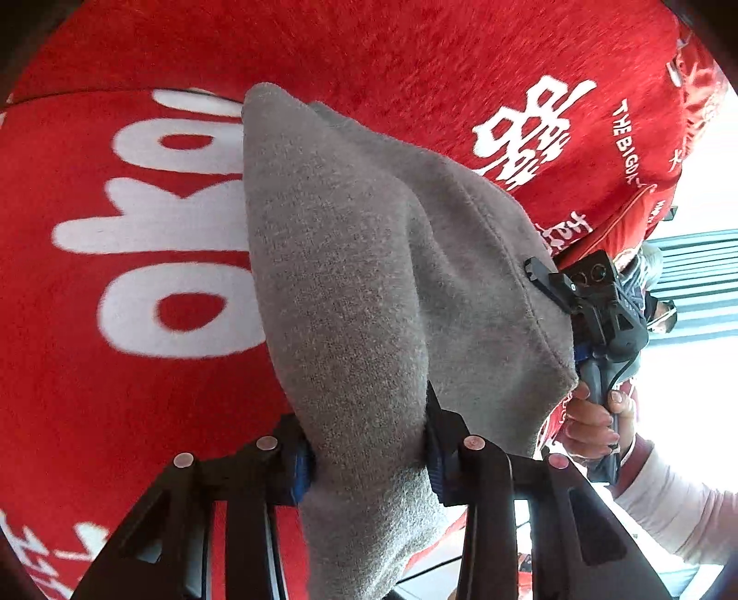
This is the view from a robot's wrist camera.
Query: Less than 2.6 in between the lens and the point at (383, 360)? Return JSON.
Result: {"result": false}
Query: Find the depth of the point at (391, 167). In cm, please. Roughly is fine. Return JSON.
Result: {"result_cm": 17}
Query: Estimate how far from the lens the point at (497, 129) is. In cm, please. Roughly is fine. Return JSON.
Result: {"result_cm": 24}
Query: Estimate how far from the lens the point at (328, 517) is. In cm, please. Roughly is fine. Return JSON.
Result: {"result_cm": 10}
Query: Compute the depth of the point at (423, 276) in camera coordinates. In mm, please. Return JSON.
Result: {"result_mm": 144}
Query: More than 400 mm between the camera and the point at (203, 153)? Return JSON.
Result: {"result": false}
